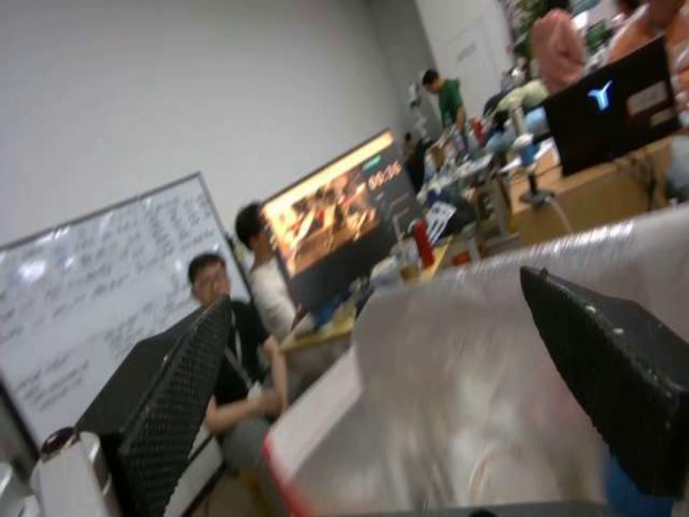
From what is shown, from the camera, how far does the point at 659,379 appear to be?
68 millimetres

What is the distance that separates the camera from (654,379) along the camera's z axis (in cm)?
6.9
